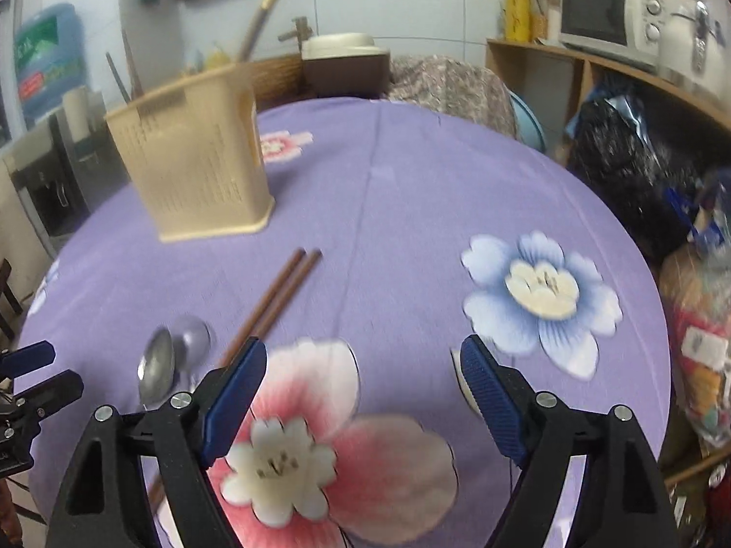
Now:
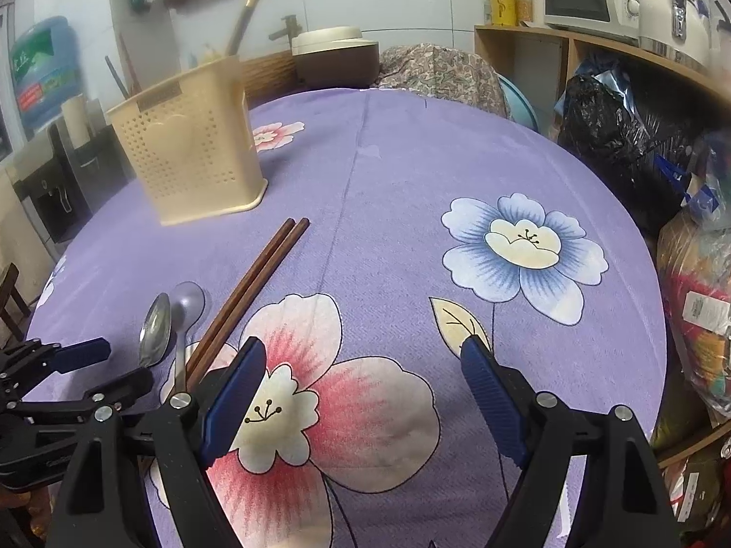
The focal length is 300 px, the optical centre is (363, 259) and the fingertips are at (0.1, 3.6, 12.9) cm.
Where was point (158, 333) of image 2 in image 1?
[159, 374]
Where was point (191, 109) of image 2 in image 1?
[197, 121]
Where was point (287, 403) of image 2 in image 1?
[304, 459]
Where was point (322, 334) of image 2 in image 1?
[339, 386]
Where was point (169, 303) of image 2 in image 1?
[170, 339]
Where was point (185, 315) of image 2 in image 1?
[188, 353]
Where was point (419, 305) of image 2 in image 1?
[439, 357]
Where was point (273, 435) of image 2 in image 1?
[289, 491]
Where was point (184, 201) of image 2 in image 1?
[185, 217]
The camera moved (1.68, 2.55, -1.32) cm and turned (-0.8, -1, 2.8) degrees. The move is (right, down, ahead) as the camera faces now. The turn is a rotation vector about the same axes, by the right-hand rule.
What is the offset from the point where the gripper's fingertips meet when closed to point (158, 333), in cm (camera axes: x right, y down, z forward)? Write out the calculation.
In image 1: (159, 374)
Lens distortion: too large to triangulate
Estimated depth ≈ 16.7 cm
Right of the camera ≈ -14.1 cm
Down from the camera ≈ 5.1 cm
Offset = (right, down, depth) - fingertips = (-14.1, 5.1, 16.7) - (0.1, 3.6, 12.9) = (-14.2, 1.5, 3.8) cm
Would the fingertips close on that exact spot? no
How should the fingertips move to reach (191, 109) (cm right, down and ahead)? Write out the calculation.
In image 1: (197, 121)
Lens distortion: too large to triangulate
Estimated depth ≈ 20.8 cm
Right of the camera ≈ -15.1 cm
Down from the camera ≈ -13.2 cm
Offset = (right, down, depth) - fingertips = (-15.1, -13.2, 20.8) - (0.1, 3.6, 12.9) = (-15.2, -16.8, 7.9) cm
Would the fingertips close on that exact spot? no
